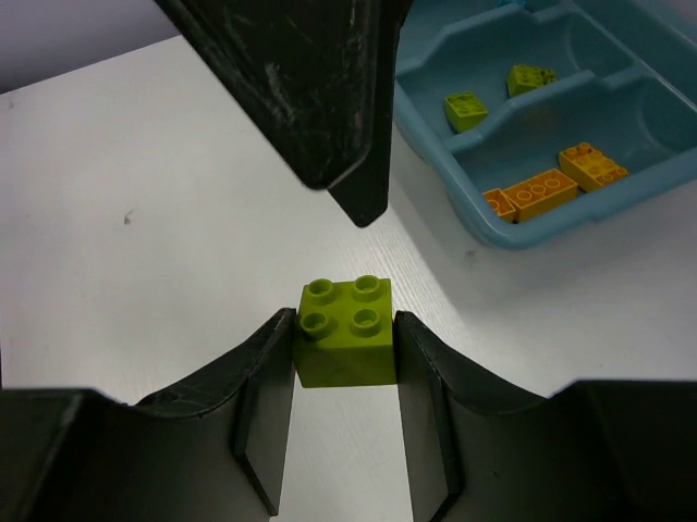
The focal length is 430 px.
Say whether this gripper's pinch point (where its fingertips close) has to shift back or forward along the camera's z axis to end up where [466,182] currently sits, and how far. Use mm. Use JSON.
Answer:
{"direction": "forward", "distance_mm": 185}

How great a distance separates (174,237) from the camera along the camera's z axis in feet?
1.440

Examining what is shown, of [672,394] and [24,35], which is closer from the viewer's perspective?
[672,394]

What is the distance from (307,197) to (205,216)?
10.9cm

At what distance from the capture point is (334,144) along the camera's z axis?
2.74 inches

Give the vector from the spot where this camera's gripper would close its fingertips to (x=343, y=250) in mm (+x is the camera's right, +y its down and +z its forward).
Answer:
(-1, -29, 269)

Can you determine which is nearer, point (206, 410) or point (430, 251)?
point (206, 410)

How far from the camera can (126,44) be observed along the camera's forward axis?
61.1 cm

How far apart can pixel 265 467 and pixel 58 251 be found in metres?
0.447

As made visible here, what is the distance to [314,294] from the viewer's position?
145 mm

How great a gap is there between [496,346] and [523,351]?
0.023 meters

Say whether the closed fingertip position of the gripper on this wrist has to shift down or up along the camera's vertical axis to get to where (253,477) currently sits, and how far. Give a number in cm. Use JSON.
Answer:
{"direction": "down", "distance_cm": 2.3}

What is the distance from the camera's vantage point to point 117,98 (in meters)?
0.544

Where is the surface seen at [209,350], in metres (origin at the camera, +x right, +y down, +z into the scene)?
(-0.120, 0.081, 0.380)

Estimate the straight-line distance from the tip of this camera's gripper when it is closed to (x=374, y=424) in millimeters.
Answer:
224

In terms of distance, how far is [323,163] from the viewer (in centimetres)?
7.0

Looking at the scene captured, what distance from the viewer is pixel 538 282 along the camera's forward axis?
0.390 meters

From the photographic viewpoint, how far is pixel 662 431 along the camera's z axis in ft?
0.102

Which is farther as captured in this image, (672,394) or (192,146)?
(192,146)

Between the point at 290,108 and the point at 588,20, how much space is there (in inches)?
21.59

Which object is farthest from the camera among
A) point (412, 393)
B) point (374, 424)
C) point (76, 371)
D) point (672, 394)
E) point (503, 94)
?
point (503, 94)

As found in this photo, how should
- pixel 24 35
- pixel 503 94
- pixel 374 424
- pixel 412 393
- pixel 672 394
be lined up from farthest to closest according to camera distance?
pixel 24 35, pixel 503 94, pixel 374 424, pixel 412 393, pixel 672 394

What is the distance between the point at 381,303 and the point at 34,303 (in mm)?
419

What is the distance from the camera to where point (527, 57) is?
498mm

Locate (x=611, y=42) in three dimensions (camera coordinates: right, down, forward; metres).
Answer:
(0.287, -0.233, 0.456)

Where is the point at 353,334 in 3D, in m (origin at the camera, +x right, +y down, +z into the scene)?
(0.003, 0.023, 0.131)

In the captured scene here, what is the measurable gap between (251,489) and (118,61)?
658mm
